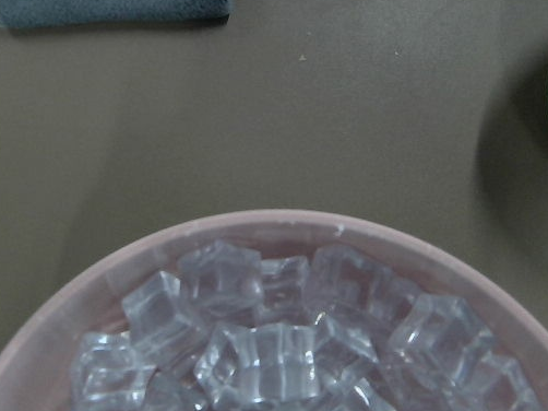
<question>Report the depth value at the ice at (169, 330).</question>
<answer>18 cm.</answer>
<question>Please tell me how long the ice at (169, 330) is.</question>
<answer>4 cm.</answer>
